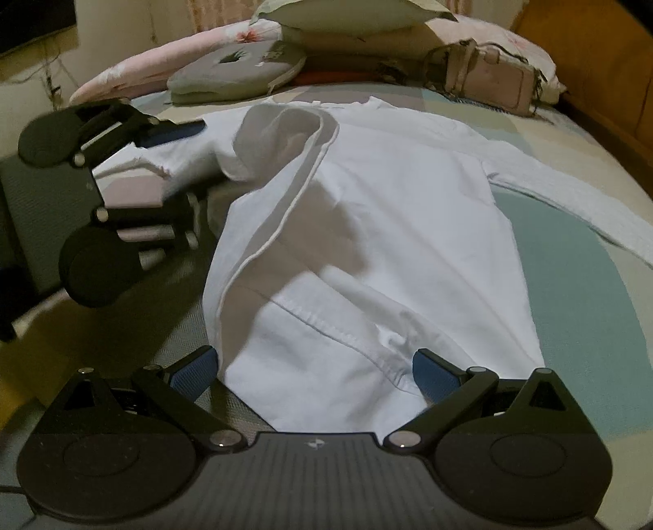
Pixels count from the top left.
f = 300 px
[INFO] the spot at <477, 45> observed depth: 448 mm
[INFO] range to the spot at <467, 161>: 279 mm
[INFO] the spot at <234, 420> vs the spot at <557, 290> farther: The spot at <557, 290>
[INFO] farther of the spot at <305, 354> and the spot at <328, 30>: The spot at <328, 30>
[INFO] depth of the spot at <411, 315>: 142 mm
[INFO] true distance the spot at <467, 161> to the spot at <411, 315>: 229 mm
